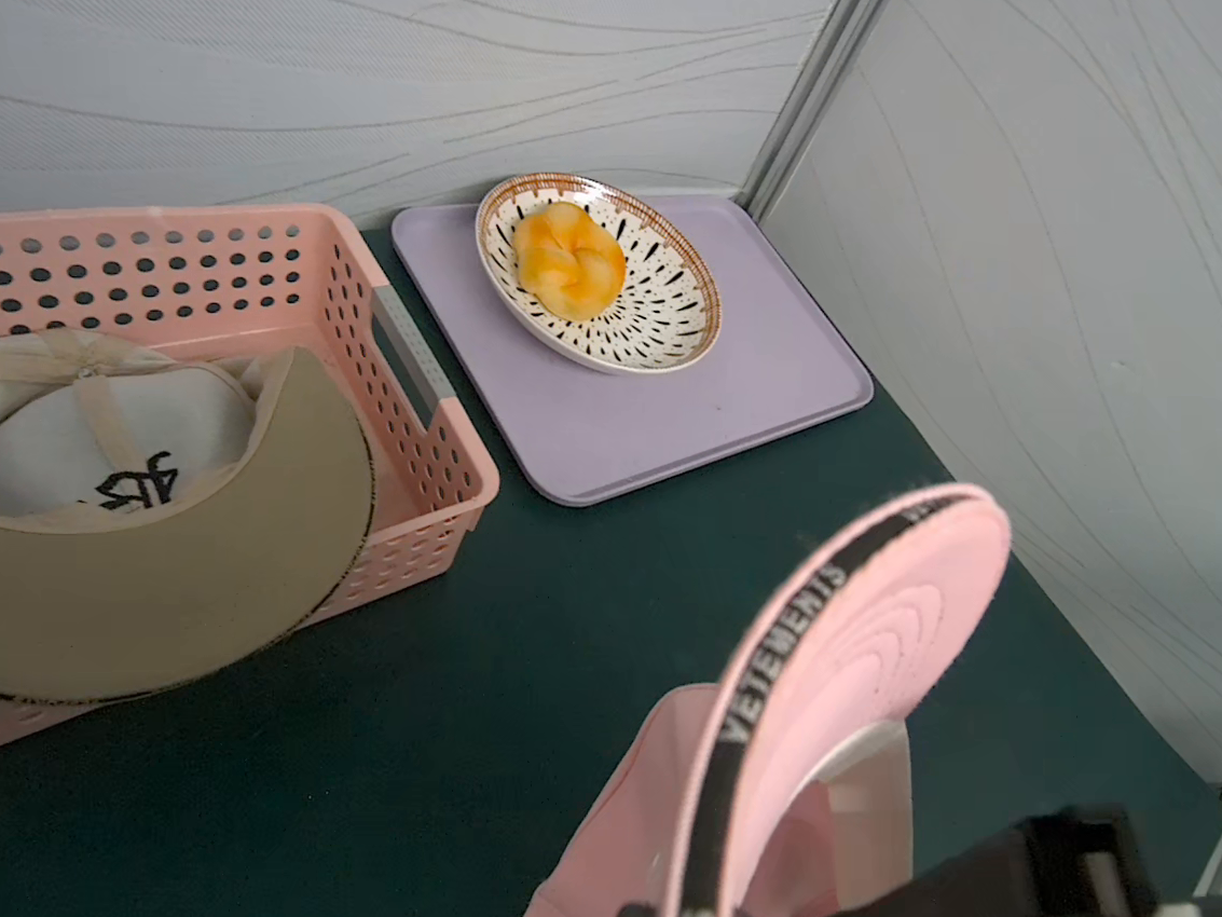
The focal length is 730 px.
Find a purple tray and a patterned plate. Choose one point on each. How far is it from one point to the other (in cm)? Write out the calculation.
Purple tray: pixel (601, 436), depth ≈ 52.9 cm
Patterned plate: pixel (658, 328), depth ≈ 60.4 cm
Gap across the image ≈ 10.1 cm
Depth gap = 60.4 − 52.9 = 7.5 cm
Distance = √(gap across the image² + depth gap²) = √(10.1² + 7.5²) = 12.6 cm
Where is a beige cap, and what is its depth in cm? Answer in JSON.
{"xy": [83, 602], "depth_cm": 26.5}
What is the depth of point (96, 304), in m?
0.386
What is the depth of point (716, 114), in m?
0.711
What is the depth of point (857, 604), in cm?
10.8
